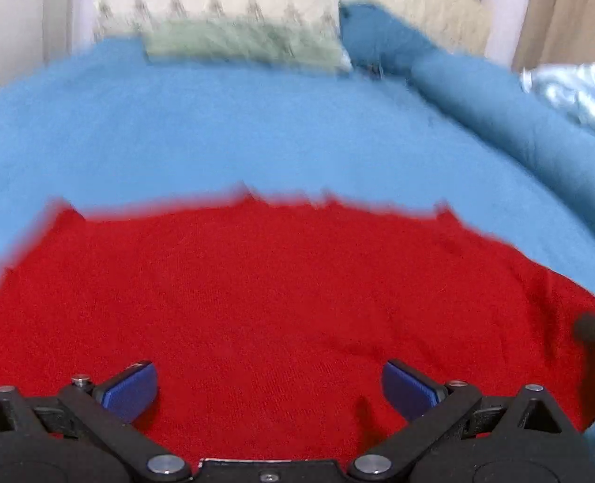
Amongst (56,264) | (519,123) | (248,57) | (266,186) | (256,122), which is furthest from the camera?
(248,57)

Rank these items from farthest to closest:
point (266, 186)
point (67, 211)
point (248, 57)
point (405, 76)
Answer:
point (405, 76)
point (248, 57)
point (266, 186)
point (67, 211)

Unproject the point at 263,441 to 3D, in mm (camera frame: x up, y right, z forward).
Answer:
(-87, -14, 135)

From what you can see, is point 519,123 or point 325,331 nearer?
point 325,331

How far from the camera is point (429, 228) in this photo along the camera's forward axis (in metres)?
0.32

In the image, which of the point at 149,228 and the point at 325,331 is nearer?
the point at 325,331

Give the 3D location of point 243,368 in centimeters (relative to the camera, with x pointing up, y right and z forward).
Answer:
(-6.3, -2.7, 16.4)

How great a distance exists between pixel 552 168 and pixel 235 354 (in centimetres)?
69.3

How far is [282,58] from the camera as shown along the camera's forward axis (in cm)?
94.3

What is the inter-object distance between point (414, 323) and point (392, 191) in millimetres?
204

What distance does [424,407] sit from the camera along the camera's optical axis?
101 millimetres

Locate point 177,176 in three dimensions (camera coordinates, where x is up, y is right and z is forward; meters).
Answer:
(0.063, -0.111, 0.312)

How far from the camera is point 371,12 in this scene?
1158 millimetres

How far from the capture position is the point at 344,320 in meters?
0.20

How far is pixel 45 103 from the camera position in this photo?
0.45m

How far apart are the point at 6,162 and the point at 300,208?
1.105 ft

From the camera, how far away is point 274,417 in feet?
0.48

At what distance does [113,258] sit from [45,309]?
0.06 metres

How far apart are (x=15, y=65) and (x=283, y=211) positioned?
122.6 cm

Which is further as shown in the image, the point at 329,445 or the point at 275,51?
the point at 275,51

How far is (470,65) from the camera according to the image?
0.82 meters

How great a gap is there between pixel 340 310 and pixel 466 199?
309 millimetres

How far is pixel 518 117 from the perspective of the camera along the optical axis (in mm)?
634
